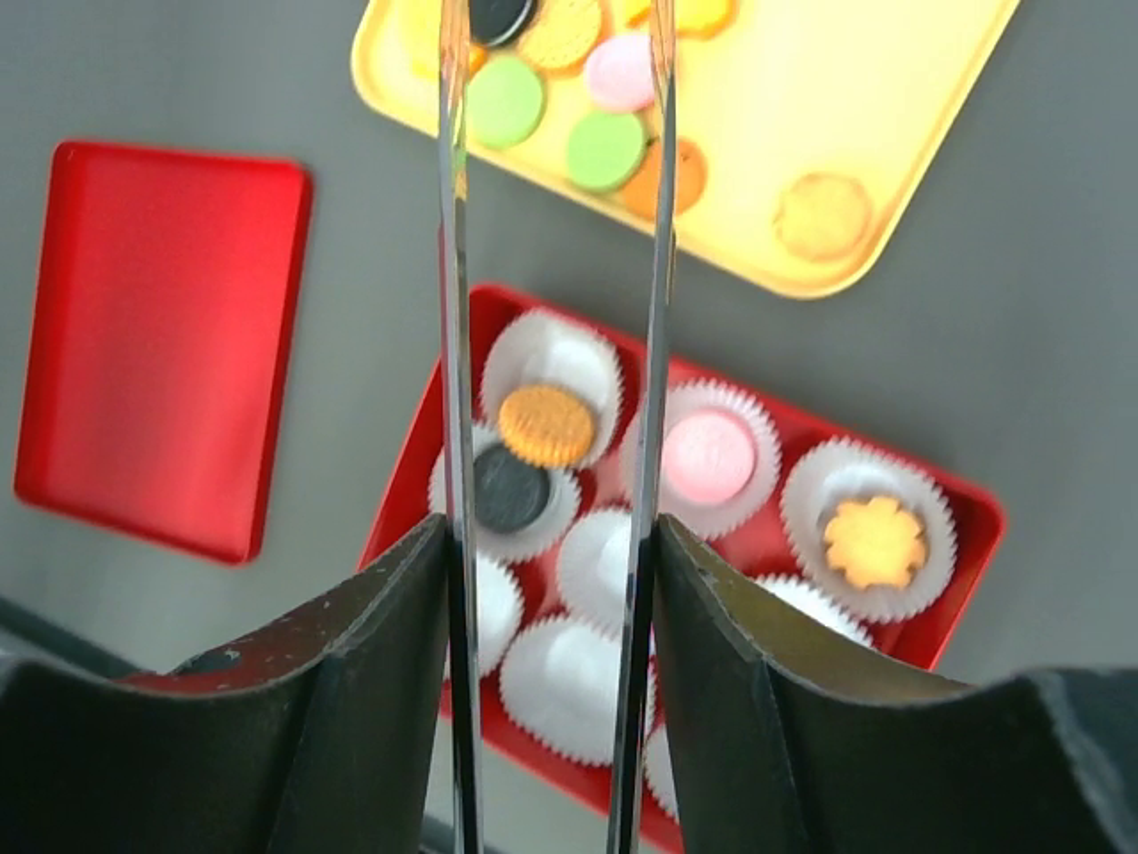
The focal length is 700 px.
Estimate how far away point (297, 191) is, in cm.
41.5
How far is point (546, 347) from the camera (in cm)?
35.3
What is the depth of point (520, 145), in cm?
37.5
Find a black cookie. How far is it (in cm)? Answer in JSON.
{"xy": [511, 490], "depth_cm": 36.6}
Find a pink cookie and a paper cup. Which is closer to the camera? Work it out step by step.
Pink cookie: pixel (617, 66), depth ≈ 34.8 cm
Paper cup: pixel (843, 470), depth ≈ 31.5 cm
Comparison: 31.5 < 34.8
Closer to the camera: paper cup
